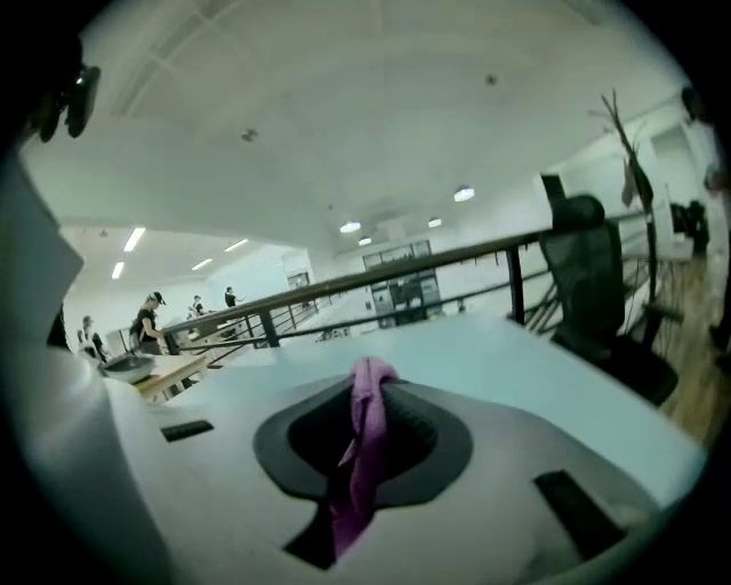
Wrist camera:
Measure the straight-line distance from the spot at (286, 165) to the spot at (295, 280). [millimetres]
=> 3600 millimetres
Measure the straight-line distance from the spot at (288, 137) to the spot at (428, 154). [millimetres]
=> 3011 millimetres
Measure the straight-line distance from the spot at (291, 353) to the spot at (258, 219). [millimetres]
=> 3139 millimetres
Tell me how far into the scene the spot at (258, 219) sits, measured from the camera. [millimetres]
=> 2824 millimetres
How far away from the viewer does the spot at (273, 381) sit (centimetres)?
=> 50.1 centimetres
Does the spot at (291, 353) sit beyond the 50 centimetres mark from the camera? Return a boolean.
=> True
